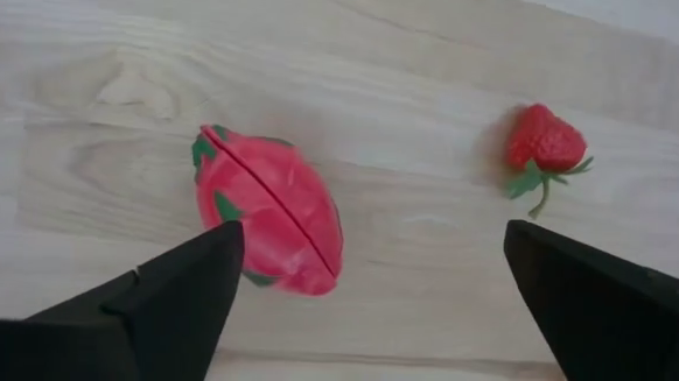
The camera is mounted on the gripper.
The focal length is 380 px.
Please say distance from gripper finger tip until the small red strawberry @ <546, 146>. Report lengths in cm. The fingertips are 11.1 centimeters from the small red strawberry @ <546, 146>.
